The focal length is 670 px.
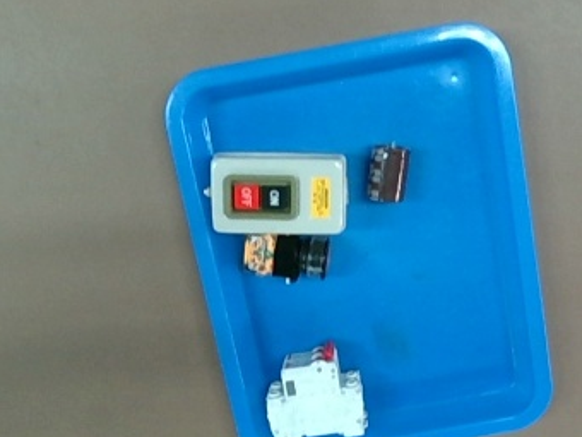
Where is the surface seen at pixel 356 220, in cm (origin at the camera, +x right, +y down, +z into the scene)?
(5.5, 0.2, 54.2)

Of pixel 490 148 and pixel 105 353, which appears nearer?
pixel 490 148

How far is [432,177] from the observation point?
0.530m

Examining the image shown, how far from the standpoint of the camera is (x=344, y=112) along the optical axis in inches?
20.78

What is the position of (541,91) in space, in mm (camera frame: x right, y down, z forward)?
(199, -101, 511)

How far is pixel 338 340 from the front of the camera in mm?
561

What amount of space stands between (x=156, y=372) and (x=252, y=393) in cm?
8.9

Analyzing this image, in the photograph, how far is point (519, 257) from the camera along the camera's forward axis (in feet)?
1.666

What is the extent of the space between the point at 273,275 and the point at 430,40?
21.5 centimetres

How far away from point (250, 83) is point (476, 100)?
0.176 m

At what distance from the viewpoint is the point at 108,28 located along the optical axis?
0.533m

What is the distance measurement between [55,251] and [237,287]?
0.504 ft

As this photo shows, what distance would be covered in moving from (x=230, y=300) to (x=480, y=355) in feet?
0.711

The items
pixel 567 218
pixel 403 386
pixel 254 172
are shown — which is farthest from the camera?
pixel 403 386

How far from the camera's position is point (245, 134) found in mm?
538

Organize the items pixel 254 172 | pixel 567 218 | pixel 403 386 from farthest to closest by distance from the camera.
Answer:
pixel 403 386 > pixel 567 218 > pixel 254 172

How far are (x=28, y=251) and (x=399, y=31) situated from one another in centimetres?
35.0

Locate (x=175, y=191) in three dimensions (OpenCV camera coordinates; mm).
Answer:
(-92, -22, 550)

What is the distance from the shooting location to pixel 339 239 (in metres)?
0.546

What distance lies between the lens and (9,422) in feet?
1.960

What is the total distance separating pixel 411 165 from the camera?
530 millimetres

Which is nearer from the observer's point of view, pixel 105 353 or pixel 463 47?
pixel 463 47
